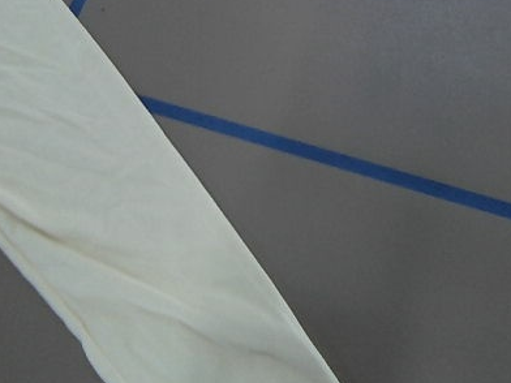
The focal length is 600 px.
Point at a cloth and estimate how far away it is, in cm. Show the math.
Position in the image: (30, 123)
Edges: (0, 247), (156, 124)
Size in the image = sqrt((156 - 0)^2 + (247 - 124)^2) = 199 px
Physical size ≈ 12.7 cm
Depth = focal length * physical size / size in the image = 600 * 12.7 / 199 = 38.3 cm
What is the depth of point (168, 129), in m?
0.410
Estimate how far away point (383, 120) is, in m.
0.405
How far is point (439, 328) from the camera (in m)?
0.367
